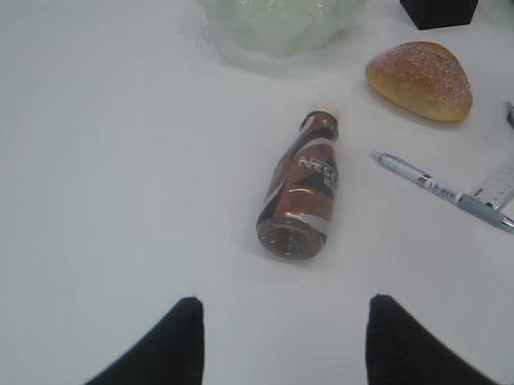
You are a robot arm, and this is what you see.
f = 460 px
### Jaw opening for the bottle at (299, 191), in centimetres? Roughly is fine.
Close to 6 centimetres.

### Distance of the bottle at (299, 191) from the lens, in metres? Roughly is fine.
0.36 metres from the camera.

